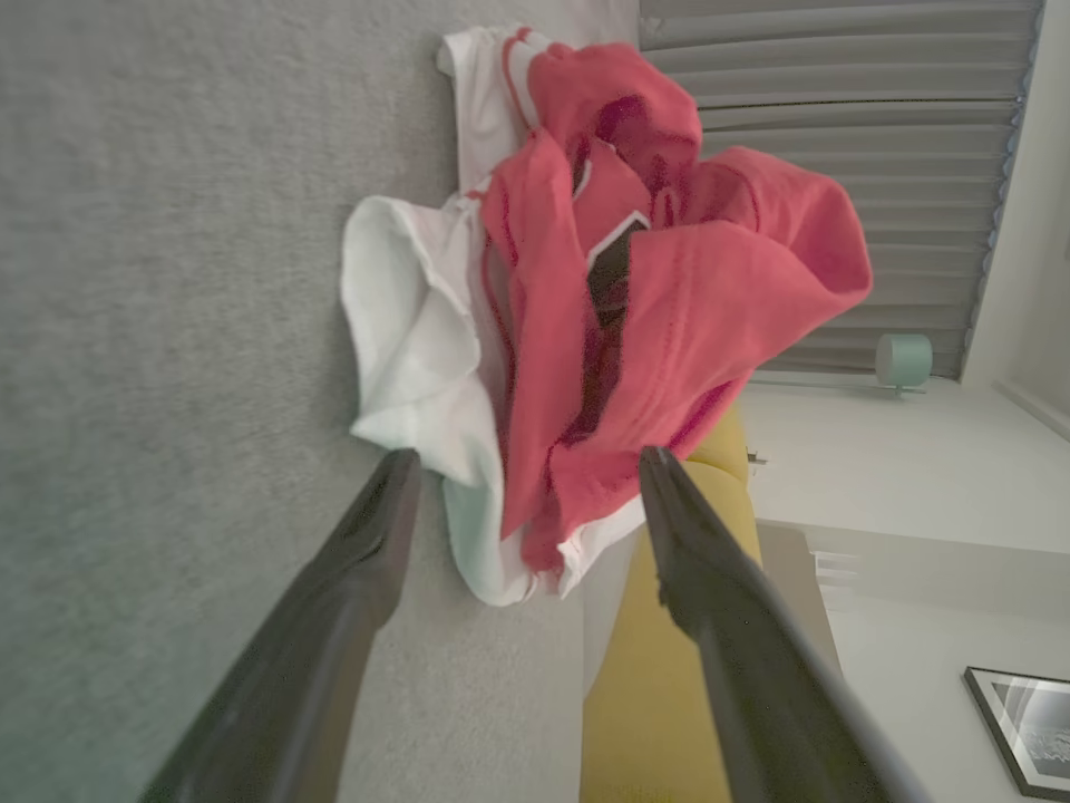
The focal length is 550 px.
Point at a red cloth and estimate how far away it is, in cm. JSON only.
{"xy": [747, 271], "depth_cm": 14.3}
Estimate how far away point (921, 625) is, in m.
1.786
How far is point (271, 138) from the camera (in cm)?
11.8
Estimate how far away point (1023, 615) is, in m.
1.792
